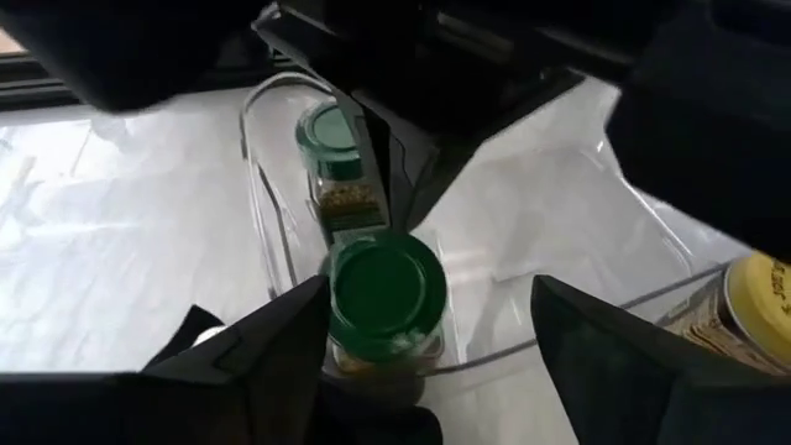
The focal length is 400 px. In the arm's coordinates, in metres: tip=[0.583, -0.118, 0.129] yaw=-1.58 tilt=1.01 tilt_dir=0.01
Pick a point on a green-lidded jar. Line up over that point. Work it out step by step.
Green-lidded jar: pixel (386, 297)
Going straight down, the gripper lands at: (434, 319)
Error right in the picture ≈ -0.015 m
Error up in the picture ≈ 0.007 m
Picture right, in the arm's axes = (cos(yaw), sin(yaw)) = (cos(-1.58), sin(-1.58)) = (-0.009, -1.000)
Picture up, in the arm's axes = (-sin(yaw), cos(yaw)) = (1.000, -0.009)
Move = error right × picture right + error up × picture up = -0.015 × (-0.009, -1.000) + 0.007 × (1.000, -0.009) = (0.007, 0.015) m
Target = tip + move = (0.583, -0.118) + (0.007, 0.015) = (0.590, -0.103) m
Length of the move = √(0.007² + 0.015²) = 0.017 m
Lined up before the move (within 0.02 m)? 0.017 < 0.02, so yes
